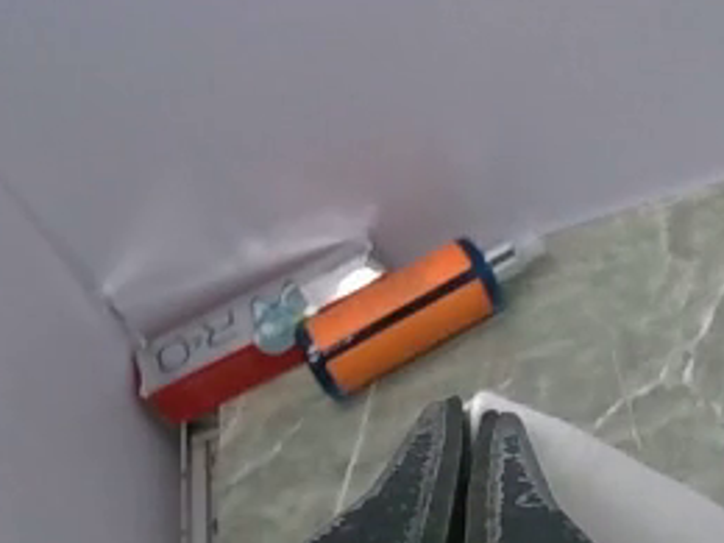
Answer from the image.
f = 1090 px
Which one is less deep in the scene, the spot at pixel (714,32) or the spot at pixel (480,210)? spot at pixel (714,32)
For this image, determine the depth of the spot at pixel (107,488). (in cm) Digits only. 68.8
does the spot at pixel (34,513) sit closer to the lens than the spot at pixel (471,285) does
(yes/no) Yes.
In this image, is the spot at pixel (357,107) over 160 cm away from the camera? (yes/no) No.
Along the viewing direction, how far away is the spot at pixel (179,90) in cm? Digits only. 67.1
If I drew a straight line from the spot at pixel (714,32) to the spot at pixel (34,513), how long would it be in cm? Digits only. 49.1
